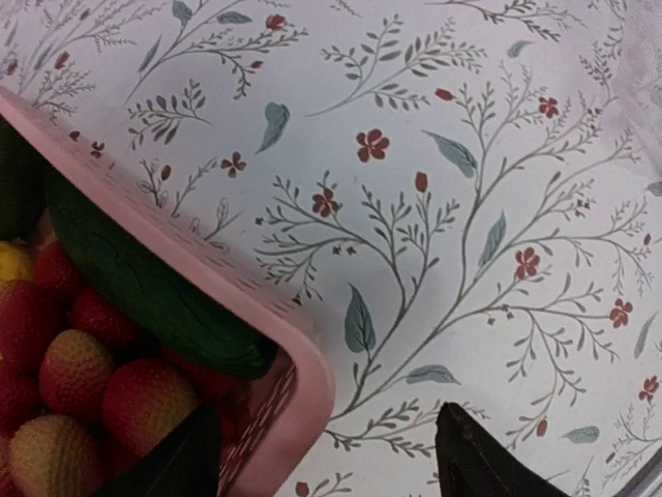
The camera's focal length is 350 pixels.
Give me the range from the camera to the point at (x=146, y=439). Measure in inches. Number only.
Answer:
4.0
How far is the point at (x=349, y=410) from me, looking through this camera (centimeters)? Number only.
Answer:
15.7
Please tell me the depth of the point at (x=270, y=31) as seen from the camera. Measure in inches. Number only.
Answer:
6.8
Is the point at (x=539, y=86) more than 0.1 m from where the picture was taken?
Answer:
Yes.
